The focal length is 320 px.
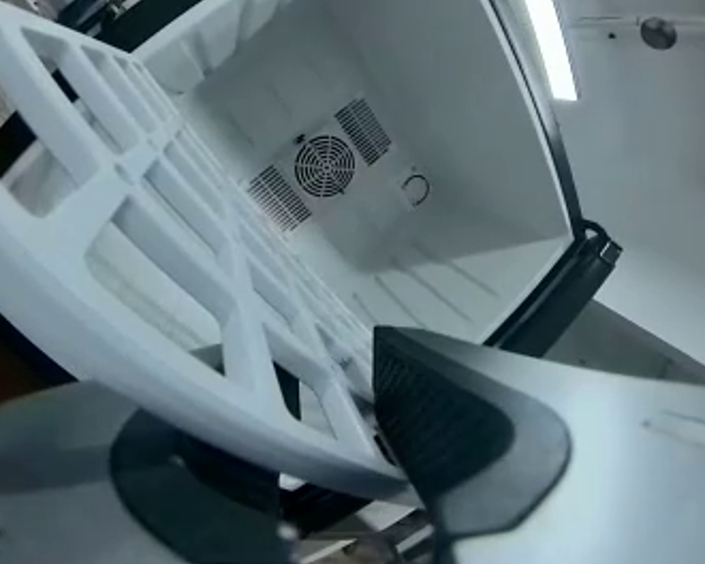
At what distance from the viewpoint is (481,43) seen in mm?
201

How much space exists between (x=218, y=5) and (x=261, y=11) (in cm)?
7.7

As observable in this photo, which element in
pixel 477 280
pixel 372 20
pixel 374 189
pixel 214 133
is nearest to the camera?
pixel 372 20

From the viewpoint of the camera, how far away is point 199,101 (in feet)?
0.957

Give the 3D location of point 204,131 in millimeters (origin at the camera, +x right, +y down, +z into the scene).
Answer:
(-170, -163, 312)

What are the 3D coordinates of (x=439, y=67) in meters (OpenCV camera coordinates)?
(0.089, -0.202, 0.258)

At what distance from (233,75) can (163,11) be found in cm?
20.6

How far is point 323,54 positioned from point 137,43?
0.867 ft

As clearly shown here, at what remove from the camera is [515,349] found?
31.7 cm

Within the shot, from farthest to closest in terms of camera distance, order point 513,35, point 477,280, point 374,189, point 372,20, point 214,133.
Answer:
point 374,189 → point 477,280 → point 214,133 → point 372,20 → point 513,35

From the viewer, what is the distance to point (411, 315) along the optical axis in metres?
0.397

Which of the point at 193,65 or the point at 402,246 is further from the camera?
the point at 402,246

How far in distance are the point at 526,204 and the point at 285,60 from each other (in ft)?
1.070

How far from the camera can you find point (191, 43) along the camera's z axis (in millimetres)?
143

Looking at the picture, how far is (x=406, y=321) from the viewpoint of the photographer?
395 mm

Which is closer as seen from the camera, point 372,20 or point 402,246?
point 372,20

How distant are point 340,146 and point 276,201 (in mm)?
110

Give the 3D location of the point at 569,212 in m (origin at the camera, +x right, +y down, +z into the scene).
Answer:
(0.234, -0.061, 0.309)

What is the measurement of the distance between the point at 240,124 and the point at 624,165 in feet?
9.012

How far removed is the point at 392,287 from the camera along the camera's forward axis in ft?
1.456

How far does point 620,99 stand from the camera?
154.6 centimetres

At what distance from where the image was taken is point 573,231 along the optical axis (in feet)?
1.071
